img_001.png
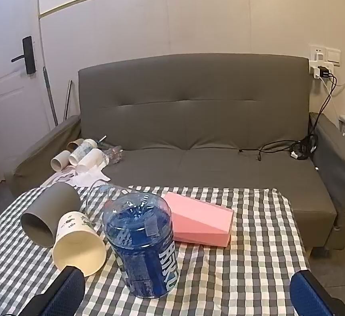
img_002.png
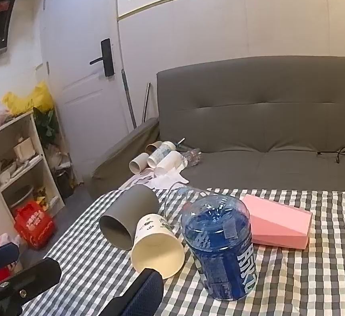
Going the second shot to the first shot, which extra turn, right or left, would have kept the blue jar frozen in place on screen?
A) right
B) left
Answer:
B
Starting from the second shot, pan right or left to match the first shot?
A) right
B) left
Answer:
A
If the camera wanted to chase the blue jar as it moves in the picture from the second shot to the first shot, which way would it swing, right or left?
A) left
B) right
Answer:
A
